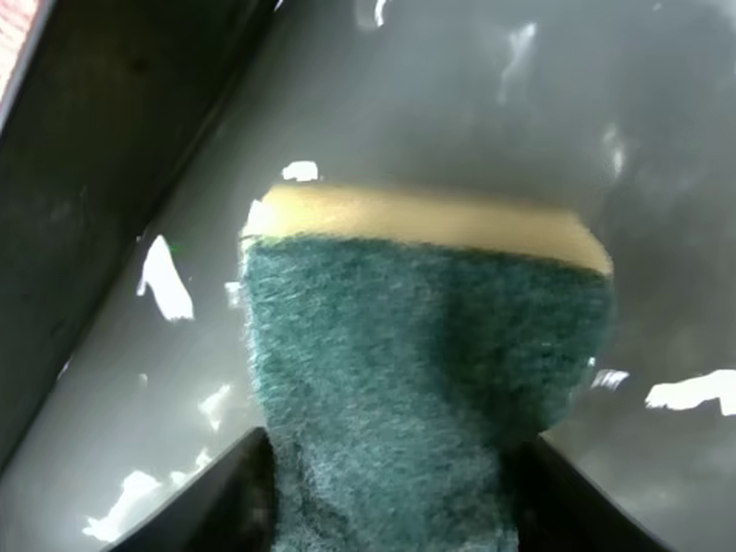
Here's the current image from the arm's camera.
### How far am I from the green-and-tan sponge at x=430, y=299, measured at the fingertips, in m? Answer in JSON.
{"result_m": 0.040}

